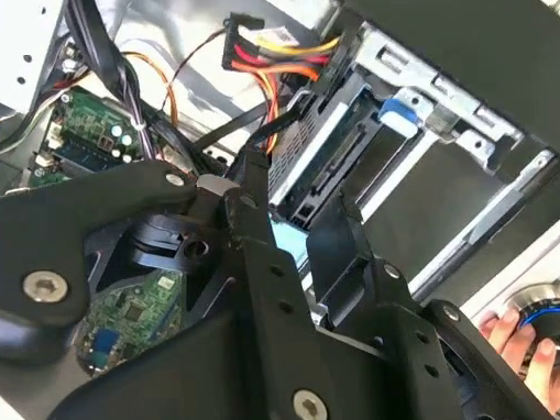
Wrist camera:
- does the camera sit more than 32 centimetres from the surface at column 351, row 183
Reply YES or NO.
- NO.
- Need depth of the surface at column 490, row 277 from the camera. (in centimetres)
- 20.7 centimetres or so.
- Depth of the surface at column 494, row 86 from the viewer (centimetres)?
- Close to 16.3 centimetres.
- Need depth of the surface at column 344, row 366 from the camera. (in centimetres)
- I'd estimate 8.3 centimetres.
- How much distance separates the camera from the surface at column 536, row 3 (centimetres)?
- It's 14.9 centimetres away.
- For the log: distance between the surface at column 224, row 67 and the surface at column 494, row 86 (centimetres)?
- I'd say 11.2 centimetres.
